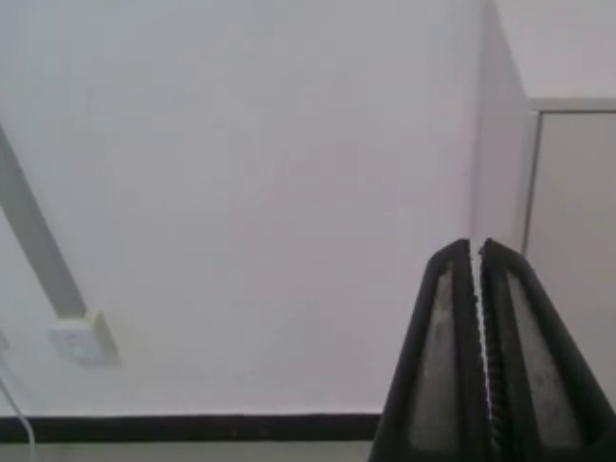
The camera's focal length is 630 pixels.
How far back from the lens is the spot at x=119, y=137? ~0.734 m
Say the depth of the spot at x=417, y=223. ~0.747 m
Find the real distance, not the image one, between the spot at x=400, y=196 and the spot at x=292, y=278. ~0.187 m
